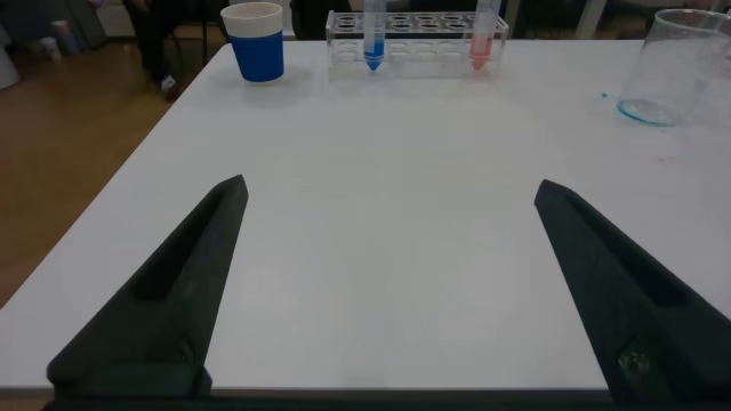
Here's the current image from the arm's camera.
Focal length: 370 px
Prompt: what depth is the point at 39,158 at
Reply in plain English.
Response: 5.4 feet from the camera.

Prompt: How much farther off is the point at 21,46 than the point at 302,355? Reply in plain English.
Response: My estimate is 7.8 feet.

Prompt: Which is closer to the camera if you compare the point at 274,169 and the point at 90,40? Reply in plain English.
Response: It's the point at 274,169.

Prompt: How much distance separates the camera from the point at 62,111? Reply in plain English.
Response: Around 6.4 feet.

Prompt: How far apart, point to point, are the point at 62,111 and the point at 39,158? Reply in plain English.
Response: That's roughly 1.5 feet.

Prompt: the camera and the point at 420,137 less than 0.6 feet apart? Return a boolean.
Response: False

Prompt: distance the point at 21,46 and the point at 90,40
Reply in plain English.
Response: About 1.6 feet, straight-line.

